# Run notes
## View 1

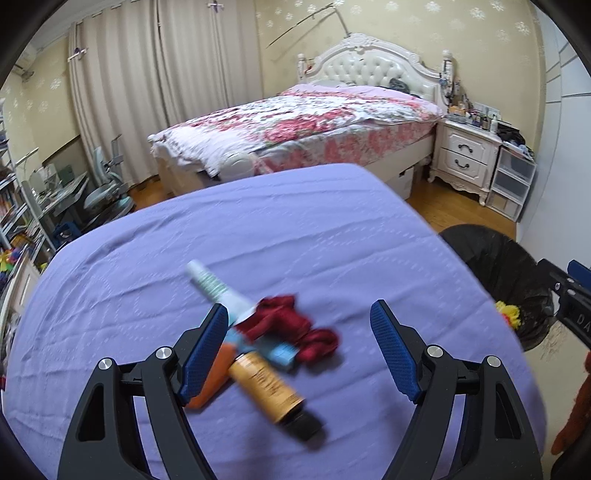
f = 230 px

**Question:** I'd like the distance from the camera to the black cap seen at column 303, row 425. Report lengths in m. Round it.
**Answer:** 0.10 metres

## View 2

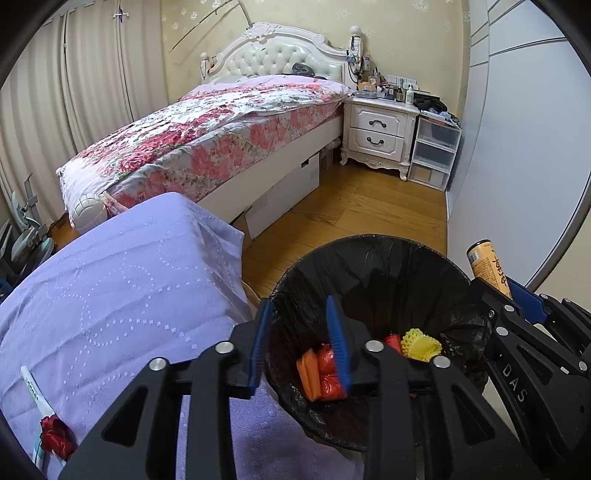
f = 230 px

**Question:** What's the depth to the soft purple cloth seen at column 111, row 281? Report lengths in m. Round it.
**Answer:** 0.17 metres

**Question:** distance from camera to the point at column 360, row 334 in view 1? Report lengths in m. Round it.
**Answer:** 0.16 metres

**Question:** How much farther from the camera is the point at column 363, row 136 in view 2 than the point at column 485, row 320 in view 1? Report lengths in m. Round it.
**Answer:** 1.30 metres

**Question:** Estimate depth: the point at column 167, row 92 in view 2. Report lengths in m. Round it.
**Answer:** 2.12 metres

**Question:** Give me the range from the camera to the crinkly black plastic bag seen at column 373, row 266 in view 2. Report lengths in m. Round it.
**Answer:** 0.30 metres

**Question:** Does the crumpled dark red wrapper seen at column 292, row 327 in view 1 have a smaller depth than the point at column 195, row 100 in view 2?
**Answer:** Yes

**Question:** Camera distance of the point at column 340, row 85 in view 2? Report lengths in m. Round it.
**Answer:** 1.22 metres

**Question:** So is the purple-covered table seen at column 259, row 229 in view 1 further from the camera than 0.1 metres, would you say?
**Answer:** Yes

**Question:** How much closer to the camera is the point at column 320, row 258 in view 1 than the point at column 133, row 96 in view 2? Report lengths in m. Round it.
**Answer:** 1.49 metres

